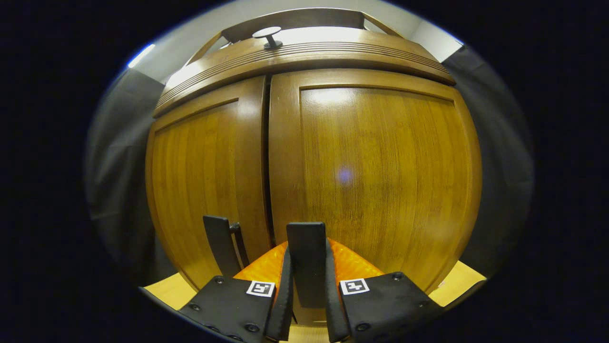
Work out how far the spot at (415, 86) is from the camera's viewpoint. I need it in cm.
=> about 12.4 cm
Report the depth value at the spot at (310, 159). I need it in cm.
=> about 14.7 cm
Not the pixel distance, the real one: how far is the spot at (293, 62) from the spot at (306, 243)? I need it in cm.
=> about 22.7 cm
What's the camera's distance to the spot at (222, 240)? I need it in cm.
=> about 12.3 cm
How far does the spot at (238, 153) lie from the point of view of this shot? I need it in cm.
=> about 15.7 cm
